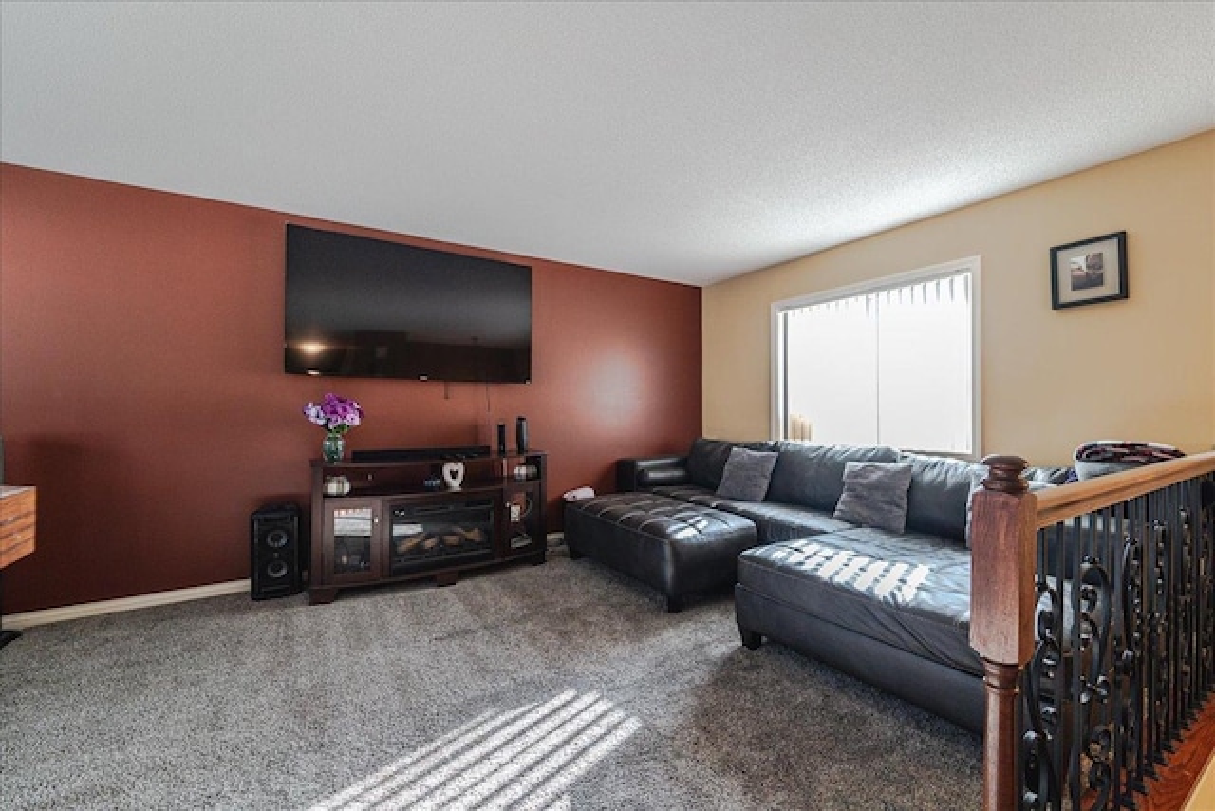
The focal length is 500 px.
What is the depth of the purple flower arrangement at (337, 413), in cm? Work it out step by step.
Edge pixels: (304, 406), (362, 422)
Real size: about 38.3 cm
Size in the image = sqrt((362 - 304)^2 + (422 - 406)^2) = 60 px
Distance from the camera = focal length * real size / size in the image = 500 * 38.3 / 60 = 319.2 cm
